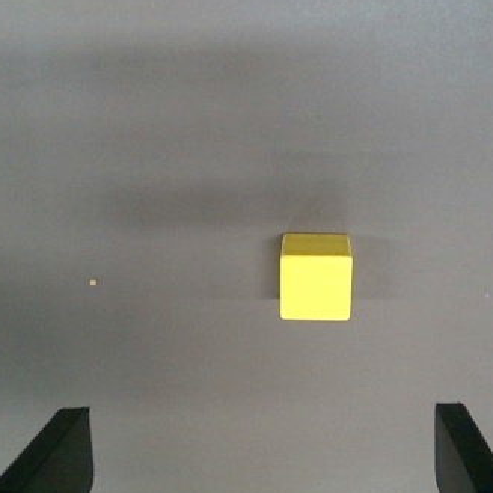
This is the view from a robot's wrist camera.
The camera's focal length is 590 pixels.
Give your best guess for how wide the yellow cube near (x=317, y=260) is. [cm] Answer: roughly 4.9 cm
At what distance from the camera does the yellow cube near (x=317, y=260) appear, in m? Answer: roughly 0.404 m
